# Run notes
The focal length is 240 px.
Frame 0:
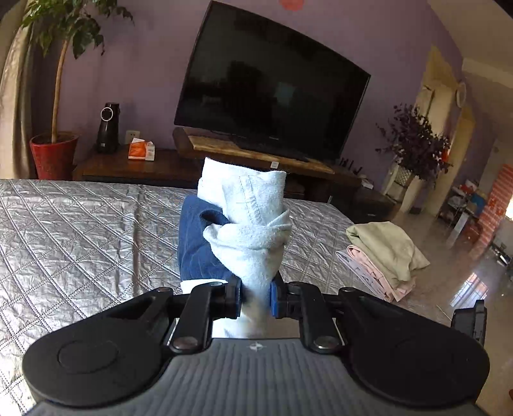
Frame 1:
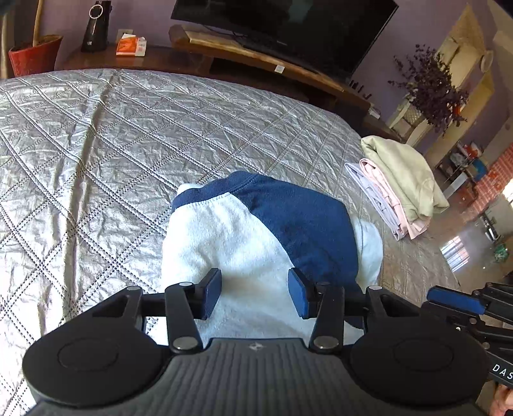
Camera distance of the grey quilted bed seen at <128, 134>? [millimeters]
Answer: 254mm
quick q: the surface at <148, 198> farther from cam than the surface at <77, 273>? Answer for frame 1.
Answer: Yes
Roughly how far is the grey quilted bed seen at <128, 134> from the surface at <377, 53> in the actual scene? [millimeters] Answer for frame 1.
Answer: 1835mm
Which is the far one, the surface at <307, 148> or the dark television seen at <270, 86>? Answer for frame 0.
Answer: The surface at <307, 148>
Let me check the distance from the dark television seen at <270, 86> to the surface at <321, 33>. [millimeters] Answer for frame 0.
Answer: 674mm
